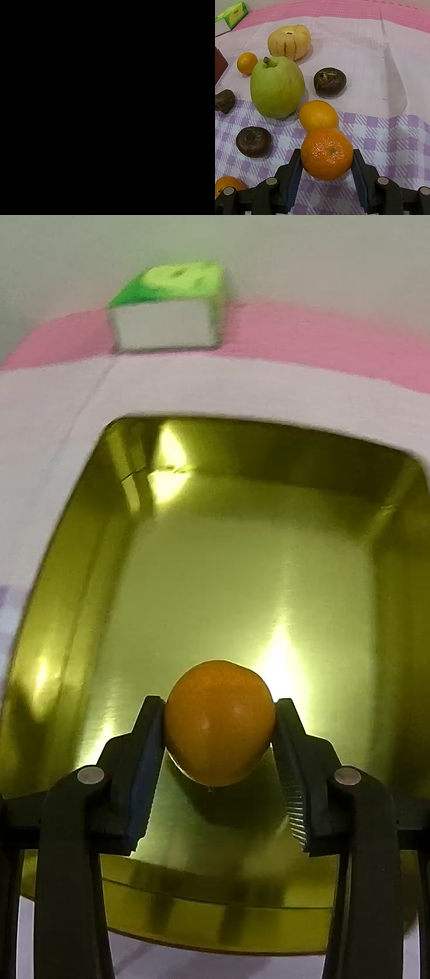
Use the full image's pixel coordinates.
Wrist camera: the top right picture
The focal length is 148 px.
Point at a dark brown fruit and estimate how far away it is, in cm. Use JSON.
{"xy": [329, 82], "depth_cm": 16.3}
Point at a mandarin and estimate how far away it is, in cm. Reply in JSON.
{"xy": [326, 153], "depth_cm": 9.6}
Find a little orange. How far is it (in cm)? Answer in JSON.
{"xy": [247, 63], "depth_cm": 19.4}
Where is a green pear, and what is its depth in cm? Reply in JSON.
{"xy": [277, 86], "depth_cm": 12.5}
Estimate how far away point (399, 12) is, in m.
0.279
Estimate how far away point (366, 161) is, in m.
0.137
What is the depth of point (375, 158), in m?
0.137
